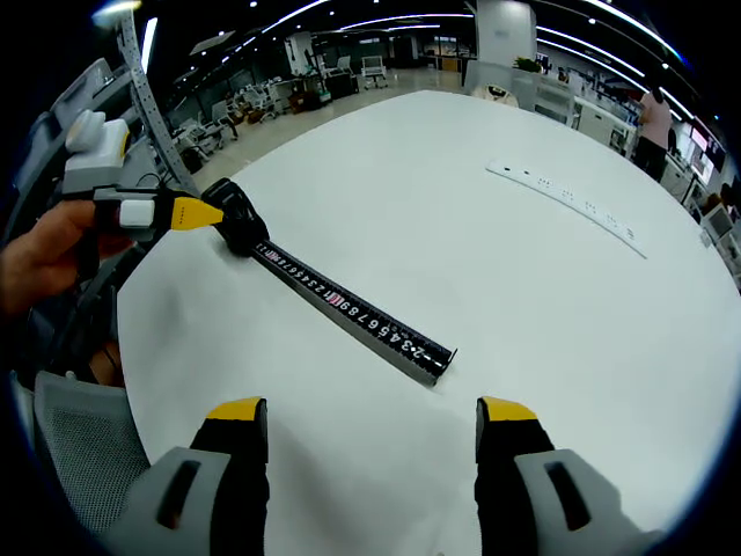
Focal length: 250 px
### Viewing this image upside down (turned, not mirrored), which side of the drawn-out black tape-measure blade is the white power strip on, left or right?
left

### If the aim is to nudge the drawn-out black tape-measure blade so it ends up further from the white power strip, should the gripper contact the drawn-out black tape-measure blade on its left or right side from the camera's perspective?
right

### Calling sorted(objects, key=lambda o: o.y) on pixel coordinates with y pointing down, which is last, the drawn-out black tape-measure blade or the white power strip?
the drawn-out black tape-measure blade

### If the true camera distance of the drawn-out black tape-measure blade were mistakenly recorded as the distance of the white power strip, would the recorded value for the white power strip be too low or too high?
too low

